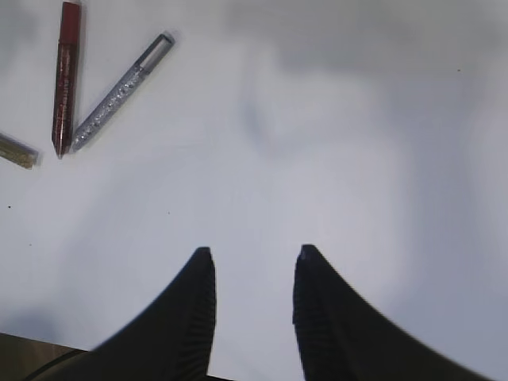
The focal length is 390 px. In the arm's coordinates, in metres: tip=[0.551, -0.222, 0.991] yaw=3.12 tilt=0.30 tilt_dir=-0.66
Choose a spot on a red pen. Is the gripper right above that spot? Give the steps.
Red pen: at (71, 11)
Spot straight below the gripper: (307, 149)
Error right in the image ~ -0.196 m
Error up in the image ~ 0.106 m
Image right, in the arm's axes = (cos(yaw), sin(yaw)) = (cos(3.12), sin(3.12)) = (-1.000, 0.022)
Image up, in the arm's axes = (-sin(yaw), cos(yaw)) = (-0.022, -1.000)
Move = error right * image right + error up * image up = -0.196 * (-1.000, 0.022) + 0.106 * (-0.022, -1.000) = (0.194, -0.110) m
Target = tip + move = (0.551, -0.222) + (0.194, -0.110) = (0.745, -0.332) m
Length of the move = sqrt(0.194**2 + (-0.110)**2) = 0.223 m
Lined up (within 0.02 m)? 0.223 >= 0.02, so no
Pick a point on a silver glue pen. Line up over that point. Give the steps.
Silver glue pen: at (132, 78)
Spot straight below the gripper: (307, 149)
Error right in the image ~ -0.141 m
Error up in the image ~ 0.052 m
Image right, in the arm's axes = (cos(yaw), sin(yaw)) = (cos(3.12), sin(3.12)) = (-1.000, 0.022)
Image up, in the arm's axes = (-sin(yaw), cos(yaw)) = (-0.022, -1.000)
Move = error right * image right + error up * image up = -0.141 * (-1.000, 0.022) + 0.052 * (-0.022, -1.000) = (0.140, -0.055) m
Target = tip + move = (0.551, -0.222) + (0.140, -0.055) = (0.691, -0.277) m
Length of the move = sqrt(0.140**2 + (-0.055)**2) = 0.150 m
Lined up before the move (within 0.02 m)? 0.150 >= 0.02, so no
